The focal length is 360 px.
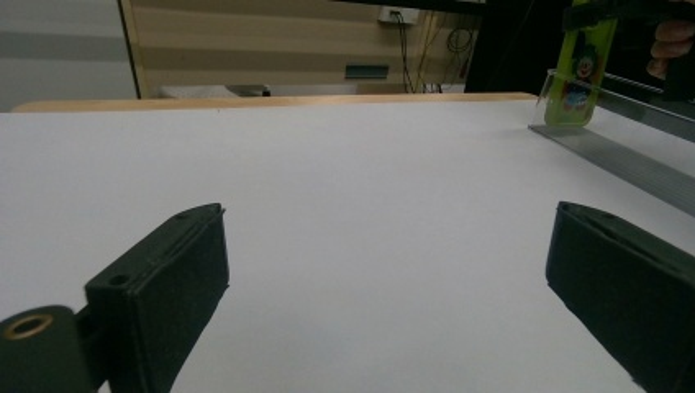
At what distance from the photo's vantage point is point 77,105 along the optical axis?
403 millimetres

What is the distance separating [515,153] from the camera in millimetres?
389

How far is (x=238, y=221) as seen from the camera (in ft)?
0.769

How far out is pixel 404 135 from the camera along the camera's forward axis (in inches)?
15.50

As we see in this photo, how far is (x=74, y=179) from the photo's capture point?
0.828ft

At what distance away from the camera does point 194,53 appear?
1.287 meters

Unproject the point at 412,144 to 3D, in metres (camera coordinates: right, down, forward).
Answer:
(0.067, -0.054, 0.374)

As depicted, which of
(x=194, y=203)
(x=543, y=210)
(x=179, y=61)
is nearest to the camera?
(x=194, y=203)

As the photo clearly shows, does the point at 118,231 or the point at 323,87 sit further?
the point at 323,87

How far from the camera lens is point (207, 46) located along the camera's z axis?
129.0 centimetres

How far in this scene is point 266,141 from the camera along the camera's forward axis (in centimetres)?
34.1

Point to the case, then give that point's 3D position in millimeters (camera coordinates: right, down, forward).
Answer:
(584, 69), at (273, -147, 408)

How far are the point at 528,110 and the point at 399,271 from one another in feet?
1.422

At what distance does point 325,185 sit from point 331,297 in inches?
4.47

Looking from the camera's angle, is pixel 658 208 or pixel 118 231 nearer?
pixel 118 231

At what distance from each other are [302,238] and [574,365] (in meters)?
0.161

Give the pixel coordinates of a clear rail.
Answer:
(623, 156)

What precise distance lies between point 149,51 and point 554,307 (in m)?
1.428

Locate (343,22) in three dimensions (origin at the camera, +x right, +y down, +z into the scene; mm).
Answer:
(-21, -703, 1424)
